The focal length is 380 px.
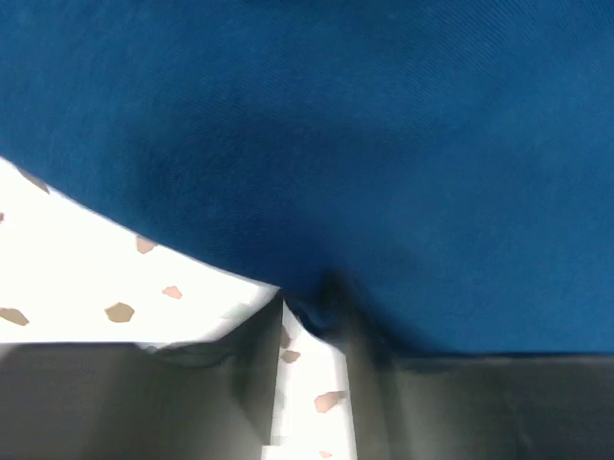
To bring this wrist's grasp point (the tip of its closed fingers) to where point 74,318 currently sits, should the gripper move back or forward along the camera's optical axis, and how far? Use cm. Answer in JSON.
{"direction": "forward", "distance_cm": 2.9}

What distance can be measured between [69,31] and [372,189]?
104mm

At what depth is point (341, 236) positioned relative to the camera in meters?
0.136

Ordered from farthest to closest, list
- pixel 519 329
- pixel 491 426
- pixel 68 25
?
pixel 519 329 > pixel 68 25 > pixel 491 426

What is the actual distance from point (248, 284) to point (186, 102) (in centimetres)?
7.7

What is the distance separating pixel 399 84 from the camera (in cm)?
11.6

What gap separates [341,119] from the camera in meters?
0.119

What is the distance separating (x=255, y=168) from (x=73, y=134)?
61mm

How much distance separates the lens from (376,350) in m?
0.075

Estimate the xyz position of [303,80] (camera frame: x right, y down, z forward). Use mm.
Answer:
(-3, -47, 113)

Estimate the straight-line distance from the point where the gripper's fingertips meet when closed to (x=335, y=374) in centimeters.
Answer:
5.6

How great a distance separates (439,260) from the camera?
0.148 meters

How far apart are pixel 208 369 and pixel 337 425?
0.168m

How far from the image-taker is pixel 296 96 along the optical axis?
11.4cm

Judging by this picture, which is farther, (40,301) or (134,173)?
(40,301)

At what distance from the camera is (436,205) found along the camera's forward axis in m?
0.137

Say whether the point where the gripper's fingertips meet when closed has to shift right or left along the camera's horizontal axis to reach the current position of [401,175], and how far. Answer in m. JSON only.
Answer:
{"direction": "right", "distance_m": 0.031}

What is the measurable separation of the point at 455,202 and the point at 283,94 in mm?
72

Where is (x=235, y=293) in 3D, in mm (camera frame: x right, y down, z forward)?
(-34, 25, 162)

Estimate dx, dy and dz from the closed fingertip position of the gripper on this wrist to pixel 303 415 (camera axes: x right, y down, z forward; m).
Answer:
(-0.004, 0.074, 0.043)

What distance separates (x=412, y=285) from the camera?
6.01 inches

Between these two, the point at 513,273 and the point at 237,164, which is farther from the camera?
the point at 513,273

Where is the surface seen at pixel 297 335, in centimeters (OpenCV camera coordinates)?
(-0.8, 4.5, 16.9)

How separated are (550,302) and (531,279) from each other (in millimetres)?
15

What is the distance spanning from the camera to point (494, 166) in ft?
0.434

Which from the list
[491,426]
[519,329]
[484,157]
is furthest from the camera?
[519,329]
